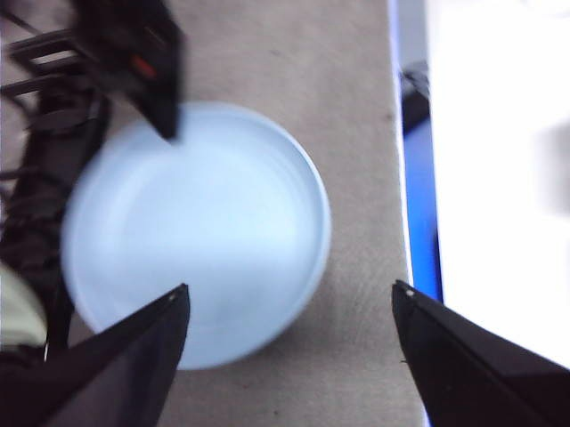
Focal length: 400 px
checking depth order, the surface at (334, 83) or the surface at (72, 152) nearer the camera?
the surface at (334, 83)
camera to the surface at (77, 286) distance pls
28.5 cm
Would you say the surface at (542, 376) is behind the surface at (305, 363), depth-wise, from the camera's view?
no
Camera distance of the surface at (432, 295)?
33.3 cm
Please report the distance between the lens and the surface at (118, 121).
50.5 cm
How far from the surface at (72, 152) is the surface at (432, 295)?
44.5 cm
